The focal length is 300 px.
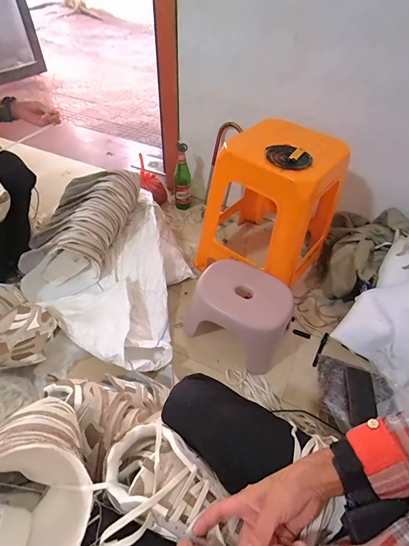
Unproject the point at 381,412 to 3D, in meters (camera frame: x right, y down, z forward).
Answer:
(0.480, 0.377, 0.816)

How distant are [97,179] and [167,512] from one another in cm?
100.4

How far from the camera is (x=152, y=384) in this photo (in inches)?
28.70

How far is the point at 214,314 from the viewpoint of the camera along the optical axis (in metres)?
0.85

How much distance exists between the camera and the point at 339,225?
119.3 centimetres

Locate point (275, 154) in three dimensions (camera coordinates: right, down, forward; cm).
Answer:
(18.7, -31.3, 79.6)

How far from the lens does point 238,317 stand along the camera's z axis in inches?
32.65

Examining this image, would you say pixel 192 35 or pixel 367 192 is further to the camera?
pixel 367 192

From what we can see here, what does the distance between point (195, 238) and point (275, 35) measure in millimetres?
746

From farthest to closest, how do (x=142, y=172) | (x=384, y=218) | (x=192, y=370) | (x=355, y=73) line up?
(x=142, y=172)
(x=384, y=218)
(x=192, y=370)
(x=355, y=73)

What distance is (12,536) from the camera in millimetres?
349

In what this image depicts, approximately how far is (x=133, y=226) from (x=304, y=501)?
101.8 centimetres

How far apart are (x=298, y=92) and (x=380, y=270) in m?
0.67

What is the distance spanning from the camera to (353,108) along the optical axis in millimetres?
899

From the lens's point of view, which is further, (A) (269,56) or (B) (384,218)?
(B) (384,218)

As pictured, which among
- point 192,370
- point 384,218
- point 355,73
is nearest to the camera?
point 355,73

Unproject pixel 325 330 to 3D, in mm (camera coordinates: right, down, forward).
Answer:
(415, 196, 1035)

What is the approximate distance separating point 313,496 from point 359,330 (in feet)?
2.16

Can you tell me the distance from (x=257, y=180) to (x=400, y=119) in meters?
0.48

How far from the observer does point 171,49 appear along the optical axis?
1.05 meters

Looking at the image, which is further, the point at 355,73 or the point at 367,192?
the point at 367,192

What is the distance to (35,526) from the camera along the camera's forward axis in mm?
366

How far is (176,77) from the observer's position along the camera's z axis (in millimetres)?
1106
